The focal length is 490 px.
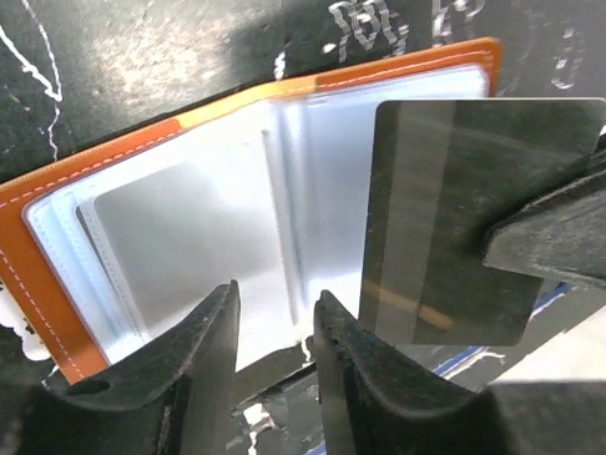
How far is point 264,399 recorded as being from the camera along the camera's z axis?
0.726ft

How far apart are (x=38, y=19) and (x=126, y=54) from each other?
0.021m

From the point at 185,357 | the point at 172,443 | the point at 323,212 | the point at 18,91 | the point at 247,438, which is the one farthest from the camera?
the point at 247,438

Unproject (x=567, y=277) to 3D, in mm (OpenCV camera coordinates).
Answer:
(71, 13, 133)

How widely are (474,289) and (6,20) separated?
138mm

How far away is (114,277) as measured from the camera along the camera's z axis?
0.136 meters

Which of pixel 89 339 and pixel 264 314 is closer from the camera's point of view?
pixel 89 339

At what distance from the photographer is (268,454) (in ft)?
0.798

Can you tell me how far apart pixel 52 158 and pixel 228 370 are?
69 millimetres

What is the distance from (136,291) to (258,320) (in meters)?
0.049

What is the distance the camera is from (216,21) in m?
0.129

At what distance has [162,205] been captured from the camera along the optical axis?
5.25 inches

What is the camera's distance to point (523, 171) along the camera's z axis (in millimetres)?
128

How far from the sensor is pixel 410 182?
0.131 meters

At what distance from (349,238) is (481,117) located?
0.072 m

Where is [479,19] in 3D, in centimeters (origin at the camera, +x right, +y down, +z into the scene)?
(6.6, -7.8, 18.5)

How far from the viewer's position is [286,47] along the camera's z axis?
0.144m

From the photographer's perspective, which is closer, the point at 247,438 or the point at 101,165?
the point at 101,165

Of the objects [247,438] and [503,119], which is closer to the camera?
[503,119]

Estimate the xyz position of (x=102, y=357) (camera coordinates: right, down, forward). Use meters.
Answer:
(-0.061, 0.039, 0.145)

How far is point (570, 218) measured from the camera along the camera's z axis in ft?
0.406

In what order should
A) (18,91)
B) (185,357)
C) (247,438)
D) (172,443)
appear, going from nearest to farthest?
(172,443) → (185,357) → (18,91) → (247,438)

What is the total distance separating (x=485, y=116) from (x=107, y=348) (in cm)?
12.3
